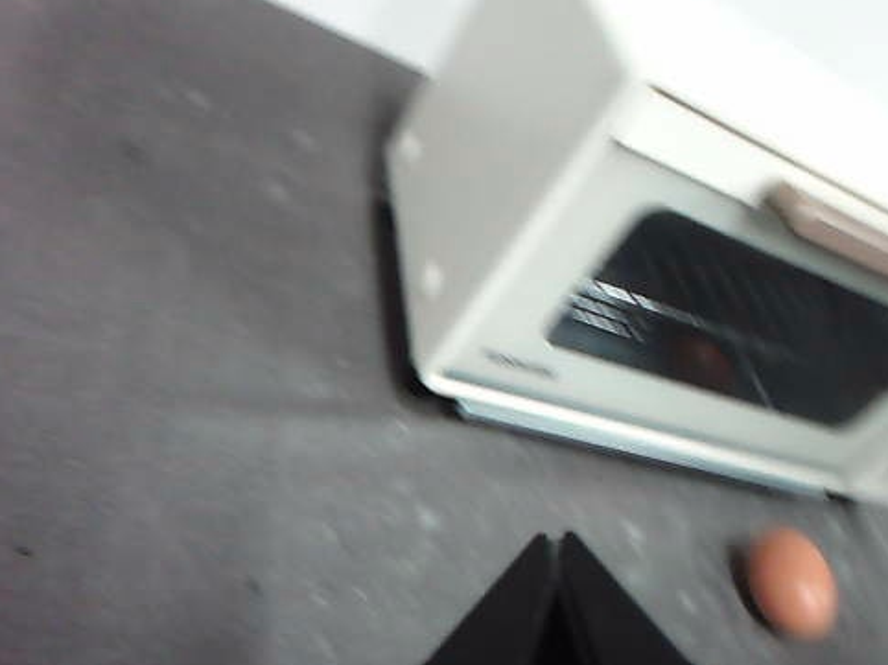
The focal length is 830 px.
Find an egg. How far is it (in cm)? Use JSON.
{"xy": [793, 581], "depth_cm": 44.1}
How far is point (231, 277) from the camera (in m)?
0.414
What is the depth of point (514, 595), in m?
0.099
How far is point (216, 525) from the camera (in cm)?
31.4
